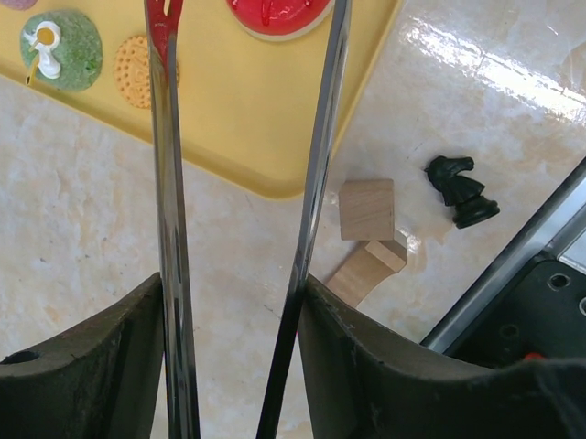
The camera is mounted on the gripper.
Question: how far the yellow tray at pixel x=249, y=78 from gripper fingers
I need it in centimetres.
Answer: Measured from the fingertips, the yellow tray at pixel x=249, y=78 is 15.5 cm away.

